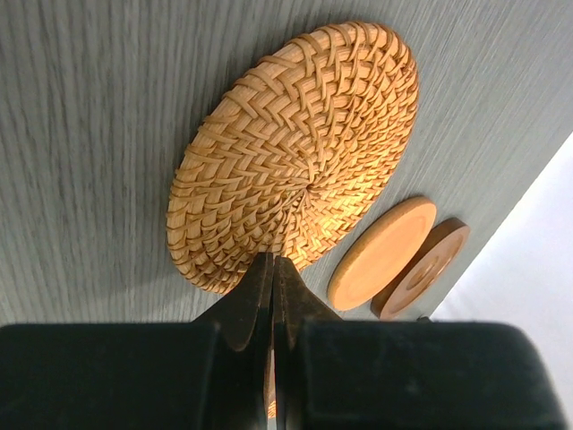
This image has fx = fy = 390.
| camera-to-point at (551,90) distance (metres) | 0.273 |
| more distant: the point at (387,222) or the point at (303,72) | point at (387,222) |
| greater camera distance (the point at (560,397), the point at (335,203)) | point at (560,397) |
